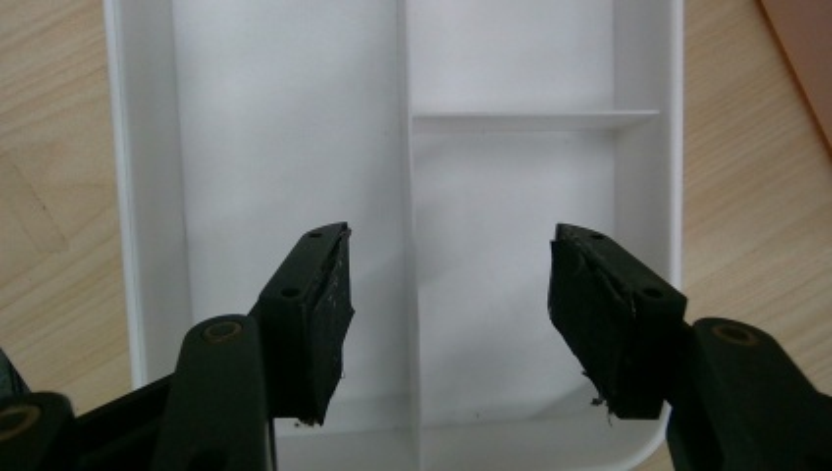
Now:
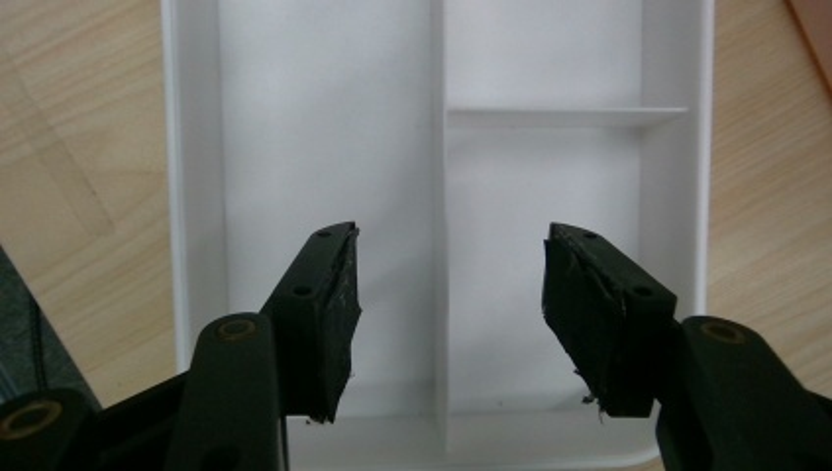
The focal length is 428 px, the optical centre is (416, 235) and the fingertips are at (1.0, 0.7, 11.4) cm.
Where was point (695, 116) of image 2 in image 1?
[667, 118]
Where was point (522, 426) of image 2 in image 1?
[501, 438]
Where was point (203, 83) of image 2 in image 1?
[156, 89]
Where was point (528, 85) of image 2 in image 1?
[498, 88]
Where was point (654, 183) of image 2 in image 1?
[628, 186]
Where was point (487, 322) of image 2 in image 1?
[463, 332]
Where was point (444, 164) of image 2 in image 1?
[411, 171]
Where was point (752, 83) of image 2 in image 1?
[724, 83]
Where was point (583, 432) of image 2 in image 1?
[569, 441]
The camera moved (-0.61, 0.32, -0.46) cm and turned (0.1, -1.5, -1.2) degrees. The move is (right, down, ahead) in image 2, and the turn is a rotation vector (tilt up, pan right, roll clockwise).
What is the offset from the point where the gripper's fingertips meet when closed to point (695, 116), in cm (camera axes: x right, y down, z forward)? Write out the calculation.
In image 1: (667, 118)
Lens distortion: small, but the parallax is too slight for a reliable depth
Estimated depth ≈ 12.6 cm
Right of the camera = (x - centre x) × depth / focal length = (695 - 416) × 12.6 / 428 = 8.2 cm
Down from the camera = (y - centre y) × depth / focal length = (116 - 235) × 12.6 / 428 = -3.5 cm
Offset = (right, down, depth) - fingertips = (8.2, -3.5, 12.6) - (1.0, 0.7, 11.4) = (7.2, -4.2, 1.2) cm
Between the fingers? no
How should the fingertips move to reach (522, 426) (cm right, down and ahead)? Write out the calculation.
In image 1: (501, 438)
Lens distortion: small
With the camera's turn undone = (501, 438) rotated by (-0.1, 1.5, 1.2) degrees = (508, 442)
Disparity in y = 442 - 426 = 16 px
Pixels from centre = 442 - 235 = 207 px
Depth = (focal length × move down - pixels from centre × move ahead) / disparity = (428 × 0.32 - 207 × (-0.46)) / 16 = (136.96 - (-95.22)) / 16 = 232.18 / 16 = 14.5 cm
Right of the camera = (x - centre x) × depth / focal length = (522 - 416) × 14.5 / 428 = 3.6 cm
Down from the camera = (y - centre y) × depth / focal length = (426 - 235) × 14.5 / 428 = 6.5 cm
Offset = (right, down, depth) - fingertips = (3.6, 6.5, 14.5) - (1.0, 0.7, 11.4) = (2.6, 5.8, 3.1) cm
Between the fingers? no
